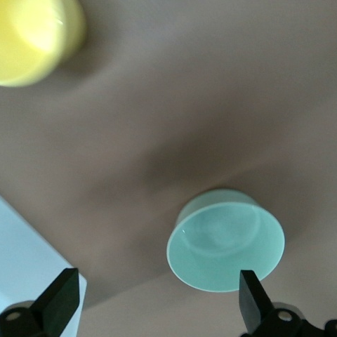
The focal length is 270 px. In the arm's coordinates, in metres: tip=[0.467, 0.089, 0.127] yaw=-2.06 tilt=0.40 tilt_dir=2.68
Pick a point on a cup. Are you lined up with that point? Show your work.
Cup: pixel (11, 35)
Going straight down, the gripper lands at: (164, 170)
Offset right in the picture: about -0.113 m
Offset up in the picture: about 0.129 m
Picture right, in the arm's axes = (cos(yaw), sin(yaw)) = (cos(-2.06), sin(-2.06)) = (-0.470, -0.883)
Picture up, in the arm's axes = (-sin(yaw), cos(yaw)) = (0.883, -0.470)
Move = offset right * picture right + offset up * picture up = -0.113 * (-0.470, -0.883) + 0.129 * (0.883, -0.470) = (0.167, 0.039) m
Target = tip + move = (0.467, 0.089) + (0.167, 0.039) = (0.634, 0.128) m
Distance to move = sqrt(0.167^2 + 0.039^2) = 0.171 m
Lined up (within 0.02 m)? 0.171 >= 0.02, so no
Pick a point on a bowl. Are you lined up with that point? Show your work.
Bowl: pixel (224, 238)
Going straight down, the gripper lands at: (164, 170)
Offset right in the picture: about 0.068 m
Offset up in the picture: about -0.098 m
Picture right, in the arm's axes = (cos(yaw), sin(yaw)) = (cos(-2.06), sin(-2.06)) = (-0.470, -0.883)
Picture up, in the arm's axes = (-sin(yaw), cos(yaw)) = (0.883, -0.470)
Move = offset right * picture right + offset up * picture up = 0.068 * (-0.470, -0.883) + (-0.098) * (0.883, -0.470) = (-0.118, -0.014) m
Target = tip + move = (0.467, 0.089) + (-0.118, -0.014) = (0.349, 0.075) m
Distance to move = sqrt((-0.118)^2 + (-0.014)^2) = 0.119 m
Lined up (within 0.02 m)? 0.119 >= 0.02, so no
